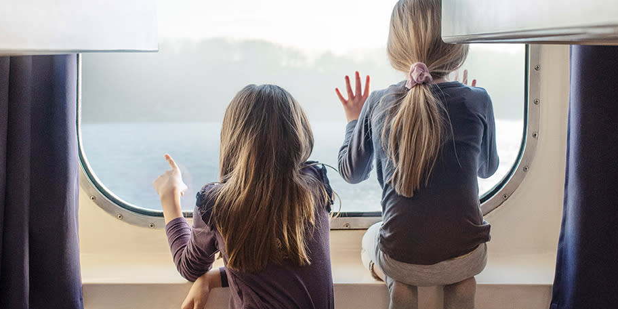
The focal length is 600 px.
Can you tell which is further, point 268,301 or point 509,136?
point 509,136

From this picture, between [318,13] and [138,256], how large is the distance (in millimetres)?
1065

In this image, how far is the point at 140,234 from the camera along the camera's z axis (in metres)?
2.12

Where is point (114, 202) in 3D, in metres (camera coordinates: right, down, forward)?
(-0.69, 0.17, 2.10)

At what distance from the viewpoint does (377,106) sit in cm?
176

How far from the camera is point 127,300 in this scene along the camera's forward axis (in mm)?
1872

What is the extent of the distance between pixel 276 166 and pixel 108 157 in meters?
0.80

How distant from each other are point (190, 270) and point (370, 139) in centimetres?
67

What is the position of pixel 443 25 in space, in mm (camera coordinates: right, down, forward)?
(87, -83, 385)

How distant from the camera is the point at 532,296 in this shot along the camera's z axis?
1.84 metres

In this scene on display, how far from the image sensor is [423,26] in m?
1.71

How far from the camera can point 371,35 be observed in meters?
2.07

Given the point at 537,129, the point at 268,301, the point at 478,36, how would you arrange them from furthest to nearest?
the point at 537,129 > the point at 268,301 > the point at 478,36

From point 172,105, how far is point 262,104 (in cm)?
59

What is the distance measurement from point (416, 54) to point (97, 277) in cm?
123

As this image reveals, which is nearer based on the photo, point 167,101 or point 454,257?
point 454,257

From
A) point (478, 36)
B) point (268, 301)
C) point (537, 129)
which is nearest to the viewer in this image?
point (478, 36)

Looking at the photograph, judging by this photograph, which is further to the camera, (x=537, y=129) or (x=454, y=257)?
(x=537, y=129)

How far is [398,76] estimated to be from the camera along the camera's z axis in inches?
79.5

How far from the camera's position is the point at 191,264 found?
178cm

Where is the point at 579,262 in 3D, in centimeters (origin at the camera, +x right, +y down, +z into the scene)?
(78, 31, 170)

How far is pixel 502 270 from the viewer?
201 cm

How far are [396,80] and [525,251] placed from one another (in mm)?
760
